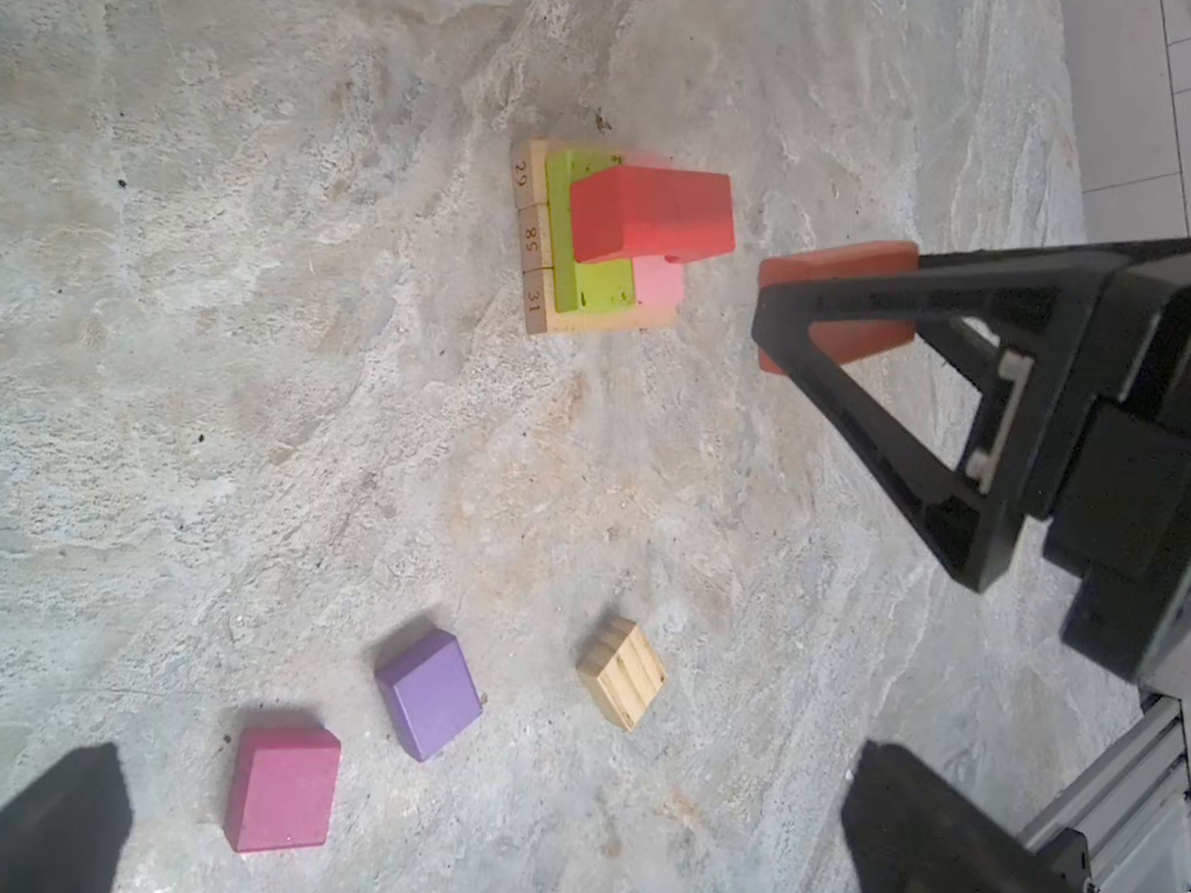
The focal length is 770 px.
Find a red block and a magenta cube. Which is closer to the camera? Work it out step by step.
Red block: at (645, 211), depth ≈ 29.1 cm
Magenta cube: at (290, 761), depth ≈ 24.9 cm
Depths: 24.9 < 29.1
Closer to the camera: magenta cube
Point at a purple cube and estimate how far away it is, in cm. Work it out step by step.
Location: (429, 688)
Opposite edges: (388, 709), (472, 680)
Size in the image = √((472 - 388)² + (709 - 680)²) = 89 px
Physical size ≈ 3.2 cm
Depth = focal length × physical size / size in the image = 770 × 3.2 / 89 = 27.7 cm
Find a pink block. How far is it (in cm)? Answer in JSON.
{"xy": [660, 278], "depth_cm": 33.1}
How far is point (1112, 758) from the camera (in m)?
0.585
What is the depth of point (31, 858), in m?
0.073
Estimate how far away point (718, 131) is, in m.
0.400
